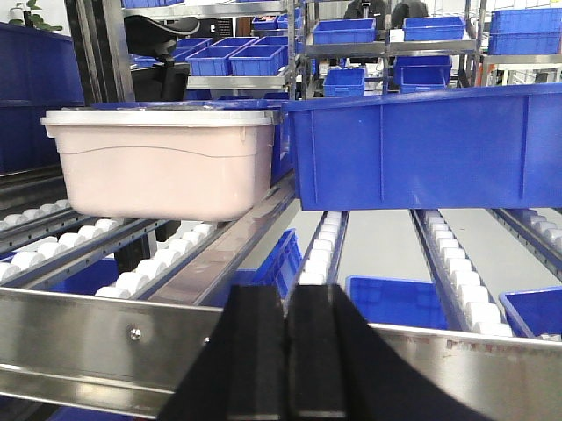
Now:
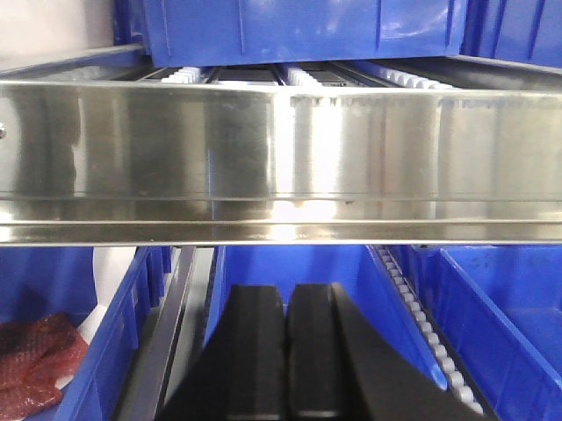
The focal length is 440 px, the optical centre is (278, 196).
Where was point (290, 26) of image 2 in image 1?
[430, 177]
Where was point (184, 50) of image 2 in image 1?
[329, 197]
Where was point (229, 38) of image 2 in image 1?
[371, 187]
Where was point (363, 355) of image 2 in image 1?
on the gripper
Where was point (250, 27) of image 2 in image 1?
[391, 179]
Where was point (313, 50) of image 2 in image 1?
[452, 197]
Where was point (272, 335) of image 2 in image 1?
on the gripper
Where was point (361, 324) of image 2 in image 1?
on the gripper
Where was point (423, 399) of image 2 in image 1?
on the gripper
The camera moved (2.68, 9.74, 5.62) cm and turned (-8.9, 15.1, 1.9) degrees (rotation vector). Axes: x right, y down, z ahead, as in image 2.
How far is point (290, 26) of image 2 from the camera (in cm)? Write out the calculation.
Match in image 1: (430, 177)
Lens distortion: small
With the camera's turn undone = (430, 177) rotated by (8.9, -15.1, -1.9) degrees = (308, 107)
Disparity in y = 107 − 26 = 81 px
Pixels from centre = 107 − 196 = -89 px
Depth = (focal length × move down − pixels from centre × move ahead) ÷ disparity = (440 × 9.74 − (-89) × 5.62) ÷ 81 = (4285.6 − (-500.18)) ÷ 81 = 4785.78 ÷ 81 = 59.1 cm
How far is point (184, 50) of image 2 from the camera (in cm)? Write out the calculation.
Match in image 1: (329, 197)
Lens distortion: small
With the camera's turn undone = (329, 197) rotated by (8.9, -15.1, -1.9) degrees = (211, 128)
Disparity in y = 128 − 50 = 78 px
Pixels from centre = 128 − 196 = -68 px
Depth = (focal length × move down − pixels from centre × move ahead) ÷ disparity = (440 × 9.74 − (-68) × 5.62) ÷ 78 = (4285.6 − (-382.16)) ÷ 78 = 4667.76 ÷ 78 = 59.8 cm
